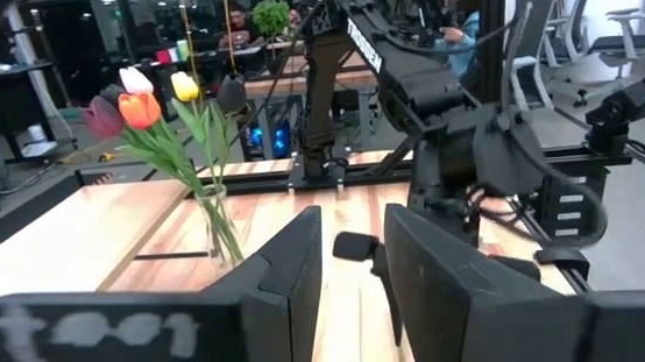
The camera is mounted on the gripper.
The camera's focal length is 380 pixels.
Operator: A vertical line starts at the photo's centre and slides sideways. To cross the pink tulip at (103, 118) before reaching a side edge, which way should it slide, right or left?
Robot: left
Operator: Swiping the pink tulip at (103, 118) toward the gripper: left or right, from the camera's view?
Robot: right
